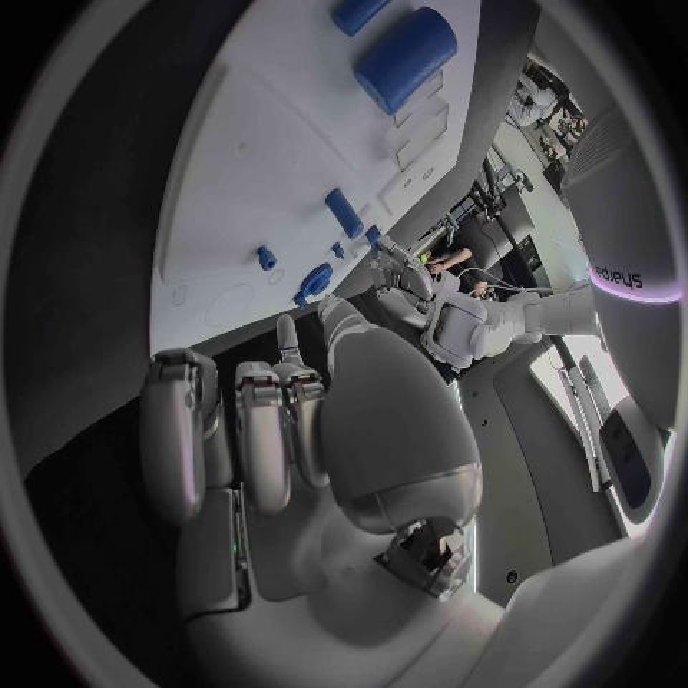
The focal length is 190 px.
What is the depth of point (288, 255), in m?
0.19
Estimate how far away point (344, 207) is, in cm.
14.5
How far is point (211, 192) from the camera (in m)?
0.07
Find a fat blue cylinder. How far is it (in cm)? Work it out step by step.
Location: (336, 199)
Edges: (330, 192), (359, 235)
Apparent size = √((359 - 330)² + (235 - 192)²) = 52 px
Real size ≈ 4.0 cm
Distance = focal length × real size / apparent size = 190 × 4.0 / 52 = 14.6 cm
